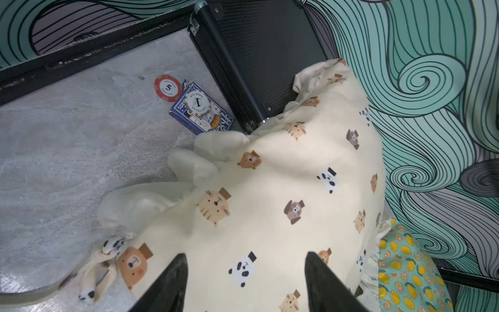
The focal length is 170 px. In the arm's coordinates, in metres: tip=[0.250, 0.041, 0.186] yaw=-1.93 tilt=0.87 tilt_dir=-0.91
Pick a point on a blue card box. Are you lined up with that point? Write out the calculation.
Blue card box: at (208, 122)
Going straight down, the gripper lands at: (204, 236)
Gap right in the image ≈ 0.029 m
Gap up in the image ≈ 0.142 m
Image right, in the arm's axes = (cos(yaw), sin(yaw)) = (cos(-1.93), sin(-1.93)) = (-0.352, -0.936)
Image up, in the arm's axes = (-sin(yaw), cos(yaw)) = (0.936, -0.352)
Move = gap right × image right + gap up × image up = 0.029 × (-0.352, -0.936) + 0.142 × (0.936, -0.352) = (0.123, -0.077) m
Target = tip + move = (0.250, 0.041) + (0.123, -0.077) = (0.373, -0.036) m
Length of the move = √(0.123² + (-0.077)²) = 0.145 m
Lined up (within 0.02 m)? 0.145 ≥ 0.02, so no
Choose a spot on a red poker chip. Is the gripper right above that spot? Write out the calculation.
Red poker chip: at (168, 88)
Going straight down, the gripper lands at: (204, 236)
Gap right in the image ≈ -0.031 m
Gap up in the image ≈ 0.189 m
Image right, in the arm's axes = (cos(yaw), sin(yaw)) = (cos(-1.93), sin(-1.93)) = (-0.352, -0.936)
Image up, in the arm's axes = (-sin(yaw), cos(yaw)) = (0.936, -0.352)
Move = gap right × image right + gap up × image up = -0.031 × (-0.352, -0.936) + 0.189 × (0.936, -0.352) = (0.188, -0.038) m
Target = tip + move = (0.250, 0.041) + (0.188, -0.038) = (0.438, 0.003) m
Length of the move = √(0.188² + (-0.038)²) = 0.192 m
Lined up (within 0.02 m)? 0.192 ≥ 0.02, so no
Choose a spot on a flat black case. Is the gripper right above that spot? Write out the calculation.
Flat black case: at (270, 54)
Going straight down, the gripper lands at: (204, 236)
Gap right in the image ≈ 0.123 m
Gap up in the image ≈ 0.273 m
Image right, in the arm's axes = (cos(yaw), sin(yaw)) = (cos(-1.93), sin(-1.93)) = (-0.352, -0.936)
Image up, in the arm's axes = (-sin(yaw), cos(yaw)) = (0.936, -0.352)
Move = gap right × image right + gap up × image up = 0.123 × (-0.352, -0.936) + 0.273 × (0.936, -0.352) = (0.212, -0.211) m
Target = tip + move = (0.250, 0.041) + (0.212, -0.211) = (0.462, -0.170) m
Length of the move = √(0.212² + (-0.211)²) = 0.299 m
Lined up (within 0.02 m)? 0.299 ≥ 0.02, so no
